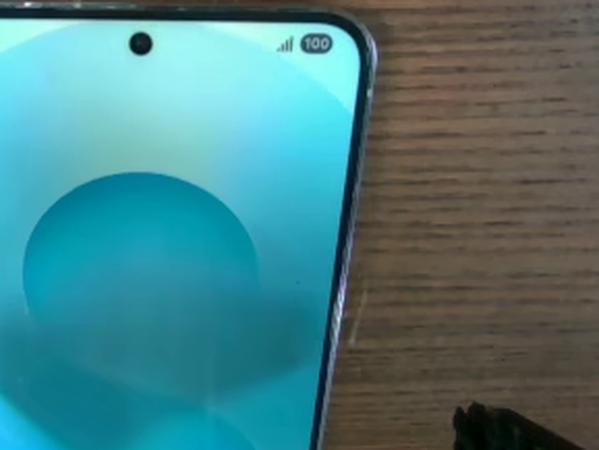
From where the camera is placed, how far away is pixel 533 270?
14.1cm

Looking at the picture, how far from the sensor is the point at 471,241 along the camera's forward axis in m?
0.14

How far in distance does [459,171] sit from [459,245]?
0.050 ft

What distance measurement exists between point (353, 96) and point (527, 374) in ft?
0.25

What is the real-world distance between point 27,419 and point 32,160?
0.179 ft

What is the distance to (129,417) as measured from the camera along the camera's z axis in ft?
0.42

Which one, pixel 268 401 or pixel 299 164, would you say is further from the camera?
pixel 268 401

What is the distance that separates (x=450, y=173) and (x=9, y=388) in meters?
0.09

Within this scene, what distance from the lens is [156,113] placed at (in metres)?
0.10

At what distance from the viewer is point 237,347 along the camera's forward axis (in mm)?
125

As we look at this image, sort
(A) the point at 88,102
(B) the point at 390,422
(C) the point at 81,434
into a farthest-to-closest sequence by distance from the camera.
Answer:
(B) the point at 390,422
(C) the point at 81,434
(A) the point at 88,102

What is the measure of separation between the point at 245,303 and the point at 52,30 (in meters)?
0.06

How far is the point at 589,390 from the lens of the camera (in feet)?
0.51

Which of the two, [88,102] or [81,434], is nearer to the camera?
[88,102]

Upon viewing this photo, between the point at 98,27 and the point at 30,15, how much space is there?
11mm

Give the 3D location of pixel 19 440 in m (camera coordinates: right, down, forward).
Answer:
(-0.055, 0.043, 0.127)

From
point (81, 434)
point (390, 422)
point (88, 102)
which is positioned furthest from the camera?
point (390, 422)

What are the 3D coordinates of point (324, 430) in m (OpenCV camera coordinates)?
(0.004, 0.041, 0.139)

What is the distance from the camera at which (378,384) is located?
146 millimetres

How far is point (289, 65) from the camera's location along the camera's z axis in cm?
10.4

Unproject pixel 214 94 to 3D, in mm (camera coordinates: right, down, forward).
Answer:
(-13, -20, 104)

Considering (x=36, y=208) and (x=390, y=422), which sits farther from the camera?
(x=390, y=422)

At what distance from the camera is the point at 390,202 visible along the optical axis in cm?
12.9
